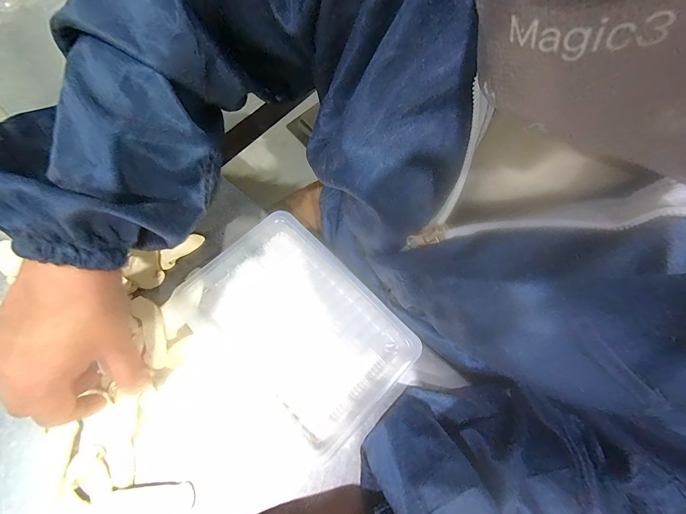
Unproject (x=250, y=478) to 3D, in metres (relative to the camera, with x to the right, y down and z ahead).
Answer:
(-0.081, 0.194, 0.271)

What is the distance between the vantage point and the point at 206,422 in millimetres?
283

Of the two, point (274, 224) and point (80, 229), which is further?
point (274, 224)

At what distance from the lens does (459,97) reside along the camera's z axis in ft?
0.519

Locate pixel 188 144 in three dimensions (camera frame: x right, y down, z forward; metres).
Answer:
(-0.123, -0.090, 0.245)

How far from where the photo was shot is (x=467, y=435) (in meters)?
0.257

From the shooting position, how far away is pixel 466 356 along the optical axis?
0.315 m

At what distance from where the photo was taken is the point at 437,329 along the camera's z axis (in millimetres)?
327

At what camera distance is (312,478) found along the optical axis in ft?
0.889

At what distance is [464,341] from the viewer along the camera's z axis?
31.9 centimetres

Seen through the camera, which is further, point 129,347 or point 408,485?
point 129,347

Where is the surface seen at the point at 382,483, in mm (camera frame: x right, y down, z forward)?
(29, 166, 227)

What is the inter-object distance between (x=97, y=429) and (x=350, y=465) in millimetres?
225

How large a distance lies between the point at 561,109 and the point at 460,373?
0.827 ft

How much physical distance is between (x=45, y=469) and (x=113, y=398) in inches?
2.74

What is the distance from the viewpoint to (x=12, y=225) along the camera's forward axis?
0.177 metres

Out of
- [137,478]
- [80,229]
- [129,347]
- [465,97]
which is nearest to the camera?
[465,97]

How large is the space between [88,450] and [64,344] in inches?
5.50

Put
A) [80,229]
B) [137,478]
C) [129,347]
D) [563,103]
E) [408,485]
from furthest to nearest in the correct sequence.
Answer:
[137,478] → [129,347] → [408,485] → [80,229] → [563,103]

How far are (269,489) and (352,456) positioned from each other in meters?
0.076

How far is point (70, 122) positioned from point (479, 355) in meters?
0.384

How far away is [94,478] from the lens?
260mm

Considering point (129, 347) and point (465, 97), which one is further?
point (129, 347)
